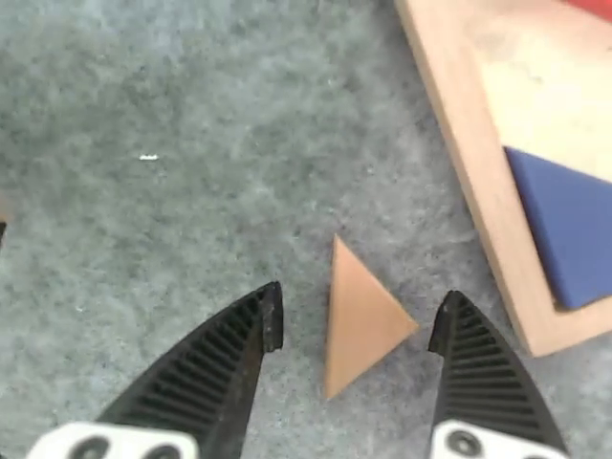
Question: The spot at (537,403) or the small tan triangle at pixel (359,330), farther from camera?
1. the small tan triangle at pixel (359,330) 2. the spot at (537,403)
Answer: 1

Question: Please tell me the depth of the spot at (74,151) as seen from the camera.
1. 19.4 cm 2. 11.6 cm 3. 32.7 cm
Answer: 2

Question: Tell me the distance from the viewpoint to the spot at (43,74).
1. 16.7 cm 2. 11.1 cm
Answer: 2

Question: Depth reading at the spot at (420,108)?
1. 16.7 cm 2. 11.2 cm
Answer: 2

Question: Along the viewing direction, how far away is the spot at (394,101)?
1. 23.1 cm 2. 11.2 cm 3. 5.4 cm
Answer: 2

